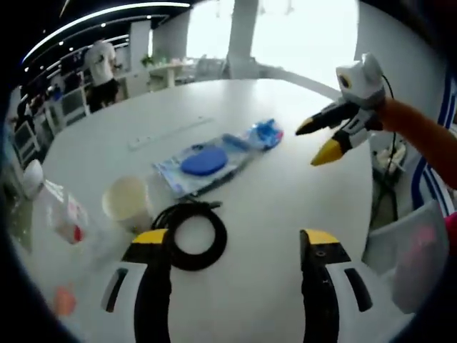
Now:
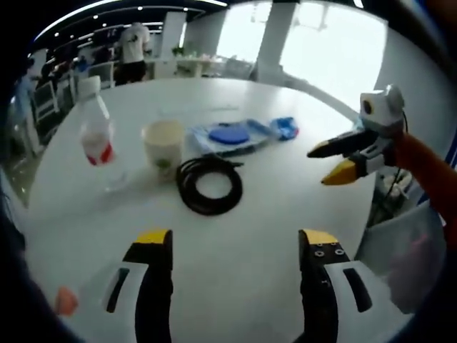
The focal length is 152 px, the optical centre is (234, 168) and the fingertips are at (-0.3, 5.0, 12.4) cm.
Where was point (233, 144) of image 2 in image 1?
[209, 175]
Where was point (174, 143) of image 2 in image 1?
[138, 209]
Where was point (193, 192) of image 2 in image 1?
[174, 248]
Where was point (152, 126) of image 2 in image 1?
[113, 189]
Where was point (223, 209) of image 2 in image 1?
[209, 262]
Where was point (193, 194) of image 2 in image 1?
[175, 250]
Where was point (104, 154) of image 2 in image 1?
[76, 235]
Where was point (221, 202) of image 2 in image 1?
[206, 255]
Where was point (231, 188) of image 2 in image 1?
[214, 235]
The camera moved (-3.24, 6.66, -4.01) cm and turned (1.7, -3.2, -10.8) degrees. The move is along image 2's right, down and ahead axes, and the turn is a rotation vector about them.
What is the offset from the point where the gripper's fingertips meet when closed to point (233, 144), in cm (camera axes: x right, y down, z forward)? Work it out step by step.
Match in image 1: (209, 175)
Lens distortion: small
Without the rotation = (209, 175) rotated by (-1.7, 3.2, 10.8) degrees = (216, 175)
Disparity in y = 175 - 144 = 31 px
Pixels from centre = 175 - 168 = 7 px
Depth = (focal length * move down - pixels from centre * move ahead) / disparity = (152 * 6.66 - 7 * (-4.01)) / 31 = (1012.32 - (-28.07)) / 31 = 1040.39 / 31 = 33.6 cm
Right of the camera = (x - centre x) * depth / focal length = (233 - 234) * 33.6 / 152 = -0.2 cm
Down from the camera = (y - centre y) * depth / focal length = (144 - 168) * 33.6 / 152 = -5.3 cm
From the fingertips = (right, down, depth) - fingertips = (-0.2, -5.3, 33.6) - (-0.3, 5.0, 12.4) = (0.1, -10.3, 21.2) cm
Between the fingers? no
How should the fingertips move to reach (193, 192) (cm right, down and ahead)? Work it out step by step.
Match in image 1: (174, 248)
Lens distortion: too large to triangulate
Depth ~ 22.1 cm
Right of the camera ~ -6.2 cm
Down from the camera ~ 3.6 cm
From the fingertips = (right, down, depth) - fingertips = (-6.2, 3.6, 22.1) - (-0.3, 5.0, 12.4) = (-5.9, -1.4, 9.7) cm
Between the fingers? no
